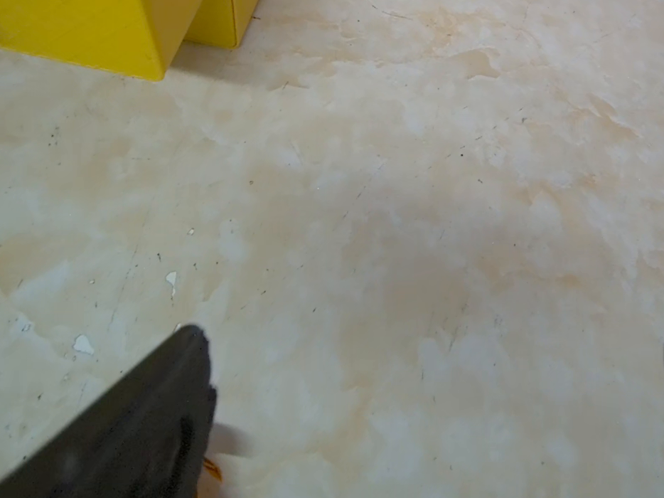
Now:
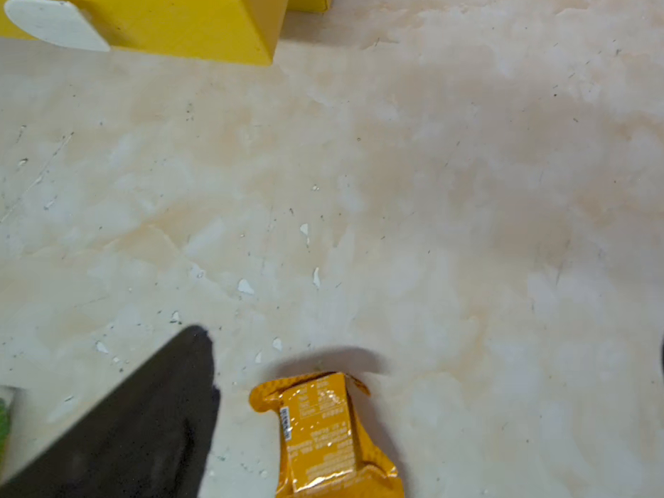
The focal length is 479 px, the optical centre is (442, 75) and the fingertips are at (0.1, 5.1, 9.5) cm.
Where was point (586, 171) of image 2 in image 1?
[486, 232]
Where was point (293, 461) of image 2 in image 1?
out of view
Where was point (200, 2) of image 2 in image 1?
out of view
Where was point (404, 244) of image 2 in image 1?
[287, 300]
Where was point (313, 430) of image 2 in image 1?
out of view
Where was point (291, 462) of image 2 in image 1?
out of view
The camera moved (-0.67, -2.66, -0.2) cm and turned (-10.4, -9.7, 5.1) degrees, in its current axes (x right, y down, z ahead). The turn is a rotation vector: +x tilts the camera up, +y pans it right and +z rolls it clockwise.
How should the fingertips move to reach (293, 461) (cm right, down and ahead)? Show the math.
Match in image 1: out of view, so can't triangulate
Depth by eye ~ 23.7 cm
Right of the camera ~ -7.4 cm
Down from the camera ~ 17.8 cm
Offset = (right, down, depth) - fingertips = (-7.4, 17.8, 23.7) - (0.1, 5.1, 9.5) = (-7.5, 12.7, 14.2) cm
Between the fingers? no
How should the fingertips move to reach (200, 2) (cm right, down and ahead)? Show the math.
Match in image 1: out of view, so can't triangulate
Depth by eye ~ 21.1 cm
Right of the camera ~ -10.7 cm
Down from the camera ~ -3.0 cm
Offset = (right, down, depth) - fingertips = (-10.7, -3.0, 21.1) - (0.1, 5.1, 9.5) = (-10.8, -8.1, 11.6) cm
Between the fingers? no
